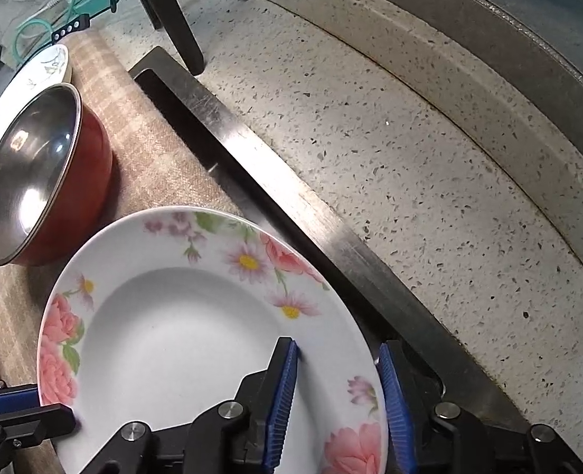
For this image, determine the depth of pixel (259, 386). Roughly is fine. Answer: 9cm
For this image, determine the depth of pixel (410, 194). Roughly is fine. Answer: 17cm
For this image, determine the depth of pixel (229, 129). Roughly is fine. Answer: 21cm
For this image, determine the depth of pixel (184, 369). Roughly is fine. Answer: 15cm
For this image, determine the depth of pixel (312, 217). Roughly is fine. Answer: 18cm
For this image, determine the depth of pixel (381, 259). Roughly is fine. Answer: 17cm
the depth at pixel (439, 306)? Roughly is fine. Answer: 16cm
